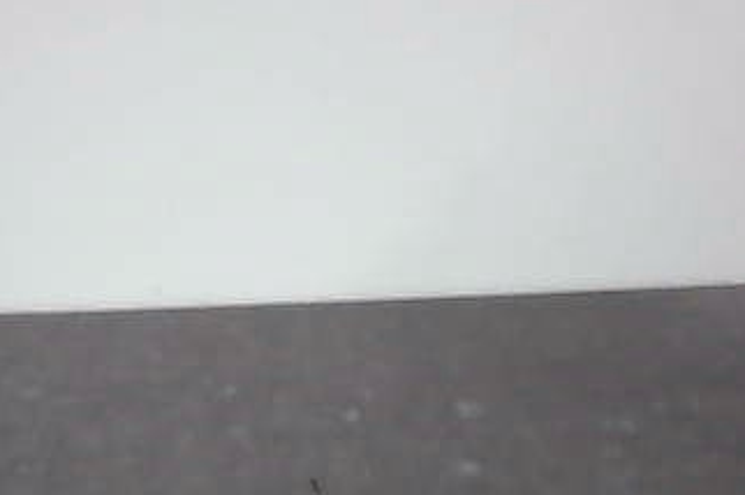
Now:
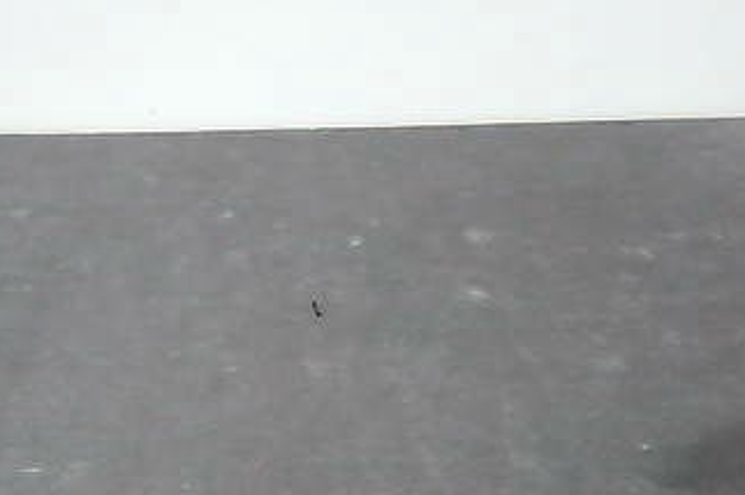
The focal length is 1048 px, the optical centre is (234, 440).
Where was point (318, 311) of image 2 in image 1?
[317, 488]
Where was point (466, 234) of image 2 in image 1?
[457, 407]
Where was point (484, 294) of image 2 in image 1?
[476, 469]
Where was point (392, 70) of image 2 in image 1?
[382, 249]
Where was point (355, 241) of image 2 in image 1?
[351, 416]
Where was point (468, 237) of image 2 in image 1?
[459, 410]
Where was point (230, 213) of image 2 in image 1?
[232, 390]
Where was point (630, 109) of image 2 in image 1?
[609, 280]
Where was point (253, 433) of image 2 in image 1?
out of view
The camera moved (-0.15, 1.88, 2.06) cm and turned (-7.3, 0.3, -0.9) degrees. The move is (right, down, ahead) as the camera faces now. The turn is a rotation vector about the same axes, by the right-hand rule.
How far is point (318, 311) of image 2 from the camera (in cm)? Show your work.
Same point in image 1: (317, 488)
Lens distortion: small
Corrected for the turn = (317, 488) rotated by (7.3, -0.3, 0.9) degrees = (312, 356)
Parallax in y = 356 - 311 = 45 px
Pixels from centre = 356 - 440 = -84 px
Depth = (focal length * move down - pixels from centre * move ahead) / parallax = (1048 * 1.88 - (-84) * 2.06) / 45 = (1970.24 - (-173.04)) / 45 = 2143.28 / 45 = 47.6 cm
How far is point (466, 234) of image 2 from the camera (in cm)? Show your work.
Same point in image 1: (457, 407)
Lens distortion: small
Corrected for the turn = (457, 407) rotated by (7.3, -0.3, 0.9) degrees = (455, 276)
Parallax in y = 276 - 234 = 42 px
Pixels from centre = 276 - 440 = -164 px
Depth = (focal length * move down - pixels from centre * move ahead) / parallax = (1048 * 1.88 - (-164) * 2.06) / 42 = (1970.24 - (-337.84)) / 42 = 2308.08 / 42 = 55.0 cm
